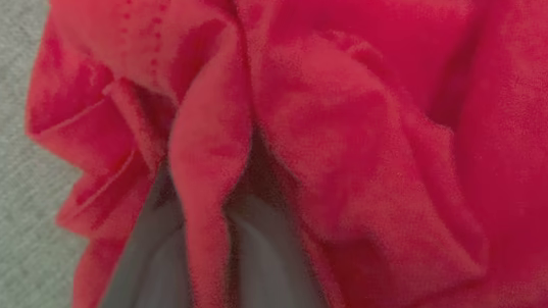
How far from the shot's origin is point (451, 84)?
102mm

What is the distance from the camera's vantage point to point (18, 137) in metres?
0.099

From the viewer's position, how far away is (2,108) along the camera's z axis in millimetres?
100

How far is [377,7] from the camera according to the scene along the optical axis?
0.327ft

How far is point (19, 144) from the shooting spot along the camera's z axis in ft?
0.326
